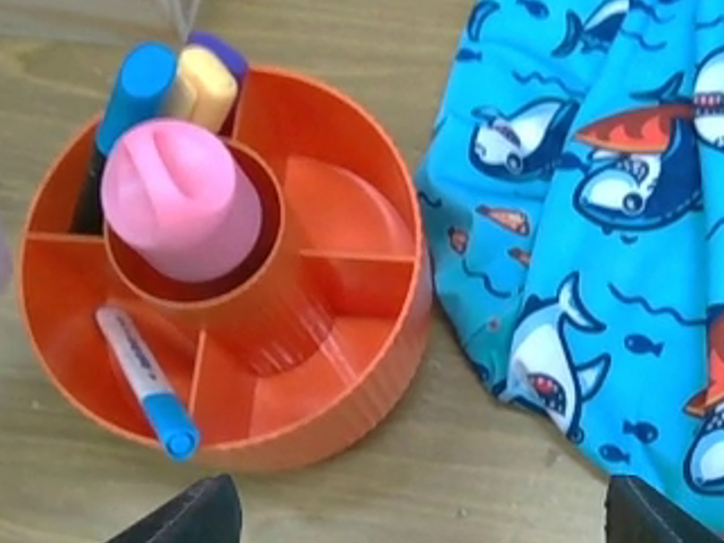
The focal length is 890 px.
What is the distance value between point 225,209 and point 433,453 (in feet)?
0.541

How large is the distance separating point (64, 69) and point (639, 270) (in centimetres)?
30.9

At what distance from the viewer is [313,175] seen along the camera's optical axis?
41.1 cm

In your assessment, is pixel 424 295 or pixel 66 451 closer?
pixel 424 295

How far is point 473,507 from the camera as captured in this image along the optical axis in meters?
0.375

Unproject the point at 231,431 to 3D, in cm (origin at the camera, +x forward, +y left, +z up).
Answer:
(34.9, 5.0, -6.3)

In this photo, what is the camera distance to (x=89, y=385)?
13.50 inches

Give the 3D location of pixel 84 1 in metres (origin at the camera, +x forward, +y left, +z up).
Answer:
(0.453, 0.130, 0.126)

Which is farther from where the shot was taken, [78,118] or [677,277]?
[78,118]

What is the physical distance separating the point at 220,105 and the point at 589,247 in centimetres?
16.0

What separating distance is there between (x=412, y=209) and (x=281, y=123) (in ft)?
0.280

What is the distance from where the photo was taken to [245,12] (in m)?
0.482

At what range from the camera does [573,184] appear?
1.253ft

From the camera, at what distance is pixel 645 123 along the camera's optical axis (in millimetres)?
388

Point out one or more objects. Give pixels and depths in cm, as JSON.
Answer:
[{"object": "blue-capped marker", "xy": [148, 383], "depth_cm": 32.1}, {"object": "purple-and-yellow-topped pen", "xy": [209, 71], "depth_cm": 31.7}, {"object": "blue-topped pen", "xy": [141, 78], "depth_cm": 29.5}, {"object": "fat pink tube", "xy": [177, 197], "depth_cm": 26.7}]

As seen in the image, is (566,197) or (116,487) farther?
(116,487)

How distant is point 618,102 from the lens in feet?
1.316

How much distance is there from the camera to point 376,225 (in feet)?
1.308
